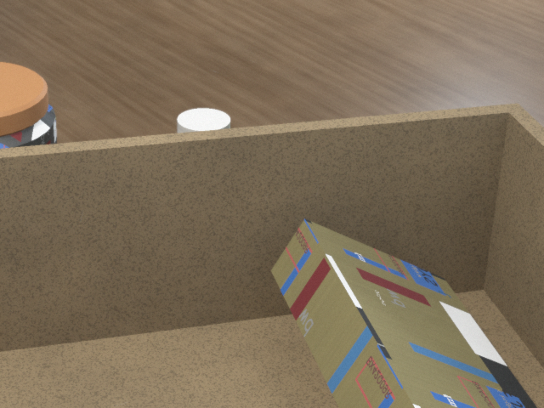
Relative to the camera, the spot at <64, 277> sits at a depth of 637 mm.
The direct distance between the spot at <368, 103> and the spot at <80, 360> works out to 396 mm.
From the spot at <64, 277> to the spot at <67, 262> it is 10 mm.
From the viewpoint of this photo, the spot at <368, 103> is 956 mm away.
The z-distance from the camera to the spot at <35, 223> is 617 mm.
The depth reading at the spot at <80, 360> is 644 mm.
